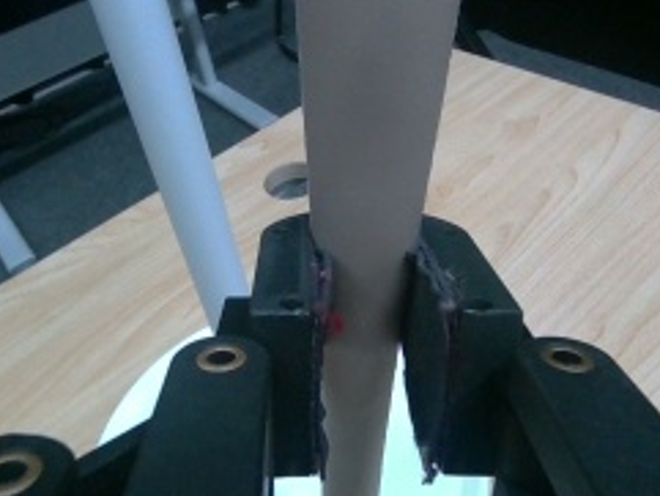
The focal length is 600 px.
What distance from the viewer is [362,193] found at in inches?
3.20

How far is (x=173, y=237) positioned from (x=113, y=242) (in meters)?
0.05

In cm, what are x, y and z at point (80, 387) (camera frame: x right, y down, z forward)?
(-16.1, 9.0, 37.5)

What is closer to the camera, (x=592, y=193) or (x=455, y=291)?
(x=455, y=291)

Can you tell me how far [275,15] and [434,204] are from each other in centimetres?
214.2

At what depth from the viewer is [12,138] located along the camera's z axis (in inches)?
72.71

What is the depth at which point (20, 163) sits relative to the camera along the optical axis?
1.74m

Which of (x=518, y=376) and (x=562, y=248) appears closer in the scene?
(x=518, y=376)

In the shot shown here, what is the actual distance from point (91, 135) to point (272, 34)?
83.5cm

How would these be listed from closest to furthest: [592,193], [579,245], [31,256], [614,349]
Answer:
[614,349] → [579,245] → [592,193] → [31,256]

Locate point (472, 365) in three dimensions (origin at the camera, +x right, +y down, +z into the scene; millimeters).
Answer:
(18, 15, 78)

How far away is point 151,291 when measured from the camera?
16.89 inches

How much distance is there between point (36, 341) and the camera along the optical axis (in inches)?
16.07

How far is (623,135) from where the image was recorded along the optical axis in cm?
48.6

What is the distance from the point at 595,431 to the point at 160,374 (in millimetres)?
331

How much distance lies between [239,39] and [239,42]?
2.0 centimetres

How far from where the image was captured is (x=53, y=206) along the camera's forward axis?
1560 mm

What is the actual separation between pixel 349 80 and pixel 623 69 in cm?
157.4

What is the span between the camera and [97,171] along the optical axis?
5.445 feet

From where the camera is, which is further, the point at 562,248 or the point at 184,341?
the point at 562,248

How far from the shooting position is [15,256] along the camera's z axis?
1363mm

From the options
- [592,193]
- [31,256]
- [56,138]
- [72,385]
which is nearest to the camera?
[72,385]

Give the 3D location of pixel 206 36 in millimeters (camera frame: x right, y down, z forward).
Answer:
(-487, -829, 2313)
